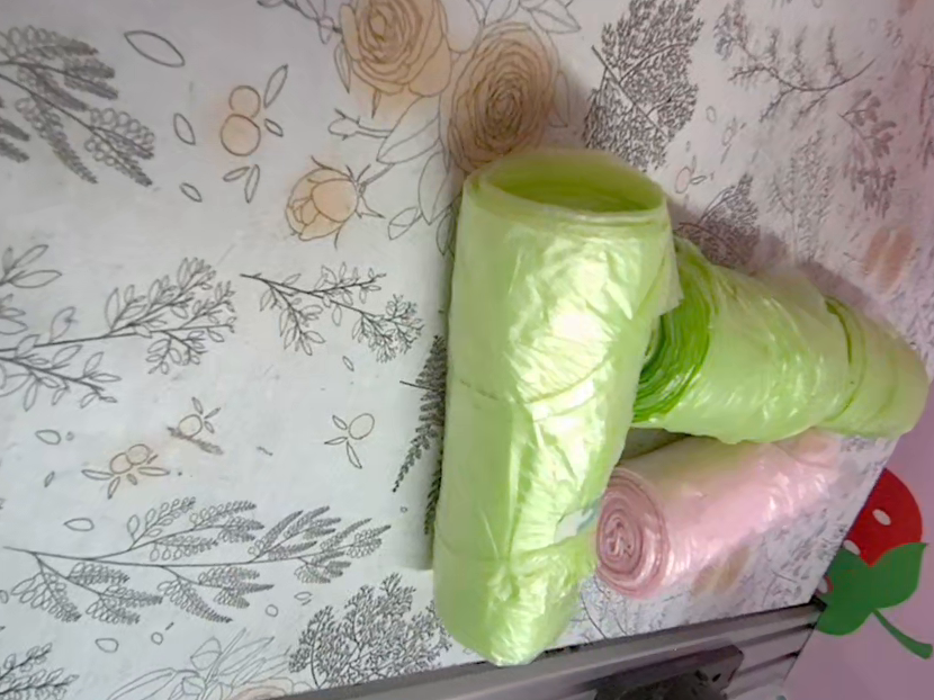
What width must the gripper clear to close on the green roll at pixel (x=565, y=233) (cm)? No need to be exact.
5 cm

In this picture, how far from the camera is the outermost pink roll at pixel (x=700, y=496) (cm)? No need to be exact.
30 cm

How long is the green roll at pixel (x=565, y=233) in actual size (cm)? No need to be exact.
14 cm

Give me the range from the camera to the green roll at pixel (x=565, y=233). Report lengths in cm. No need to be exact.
17 cm

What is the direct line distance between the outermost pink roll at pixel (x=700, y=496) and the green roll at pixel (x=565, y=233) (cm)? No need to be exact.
17 cm

